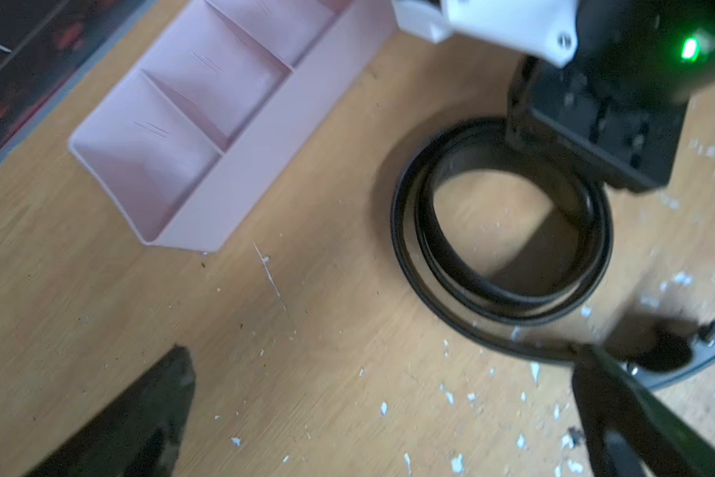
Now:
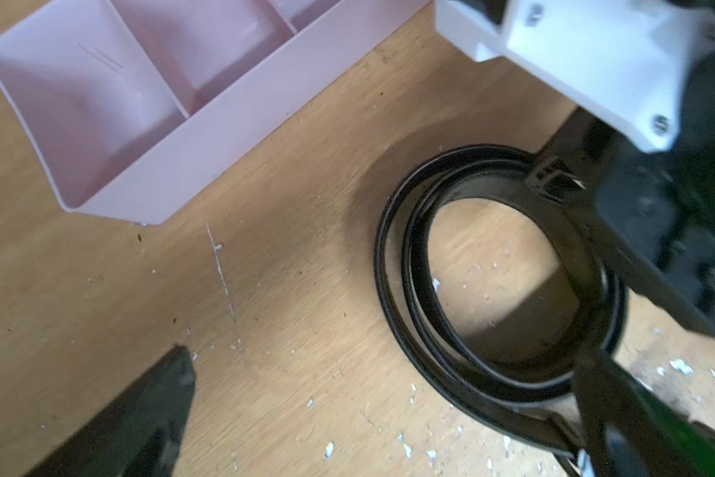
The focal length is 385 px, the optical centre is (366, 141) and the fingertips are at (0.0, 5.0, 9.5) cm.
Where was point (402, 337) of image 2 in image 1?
[424, 297]
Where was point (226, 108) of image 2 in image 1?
[252, 141]
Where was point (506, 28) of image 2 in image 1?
[444, 7]
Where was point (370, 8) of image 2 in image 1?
[352, 35]
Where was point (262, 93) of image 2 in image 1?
[276, 124]
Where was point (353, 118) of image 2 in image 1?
[358, 130]
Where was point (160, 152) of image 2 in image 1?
[208, 186]
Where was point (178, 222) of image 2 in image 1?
[231, 246]
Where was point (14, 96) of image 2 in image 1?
[94, 168]
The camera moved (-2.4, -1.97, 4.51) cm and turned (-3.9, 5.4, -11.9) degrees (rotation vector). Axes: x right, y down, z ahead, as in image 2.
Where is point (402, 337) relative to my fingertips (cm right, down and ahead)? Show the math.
Same point in image 1: (424, 297)
Lens distortion: small
Corrected for the turn = (424, 297) rotated by (3.9, -5.4, 11.9) degrees = (357, 271)
Shift in y = 271 - 337 = -66 px
Pixels from centre = 271 - 141 = 130 px
Depth = (focal length × move down - pixels from centre × move ahead) / shift = (385 × (-1.97) - 130 × 4.51) / (-66) = (-758.45 - 586.3) / (-66) = -1344.75 / (-66) = 20.4 cm
Right of the camera ≈ 1.9 cm
Down from the camera ≈ 9.7 cm
From the fingertips = (right, down, depth) - fingertips = (1.9, 9.7, 20.4) - (0.0, 5.0, 9.5) = (1.9, 4.7, 10.9) cm
Between the fingers? no
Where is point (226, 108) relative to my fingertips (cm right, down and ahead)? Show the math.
Same point in image 1: (252, 141)
Lens distortion: small, but non-square pixels can throw off triangulation
Estimated depth ≈ 21.3 cm
Right of the camera = (x - centre x) × depth / focal length = (226 - 366) × 21.3 / 385 = -7.7 cm
Down from the camera = (y - centre y) × depth / focal length = (108 - 141) × 21.3 / 385 = -1.8 cm
From the fingertips = (right, down, depth) - fingertips = (-7.7, -1.8, 21.3) - (0.0, 5.0, 9.5) = (-7.7, -6.8, 11.8) cm
Between the fingers? no
